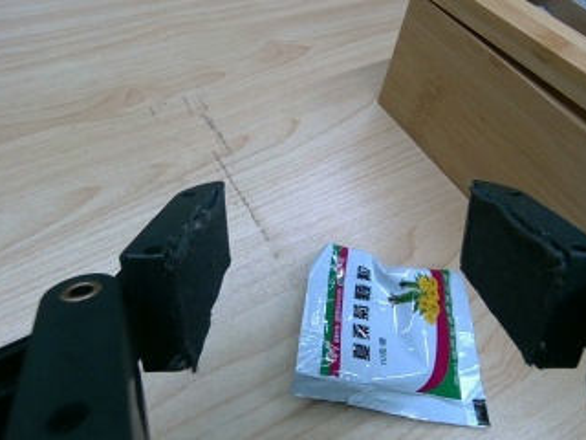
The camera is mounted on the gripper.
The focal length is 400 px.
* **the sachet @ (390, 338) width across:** 78 mm
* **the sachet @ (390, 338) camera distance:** 164 mm
